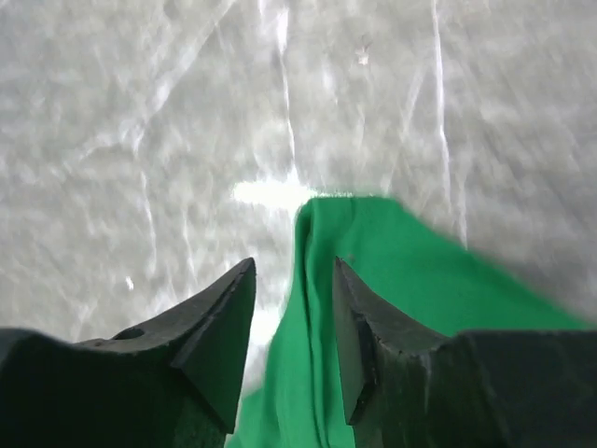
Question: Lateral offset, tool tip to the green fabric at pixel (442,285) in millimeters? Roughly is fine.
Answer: From here, 88 millimeters to the right.

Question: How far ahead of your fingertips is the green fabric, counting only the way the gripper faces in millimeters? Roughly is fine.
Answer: 32 millimeters ahead.

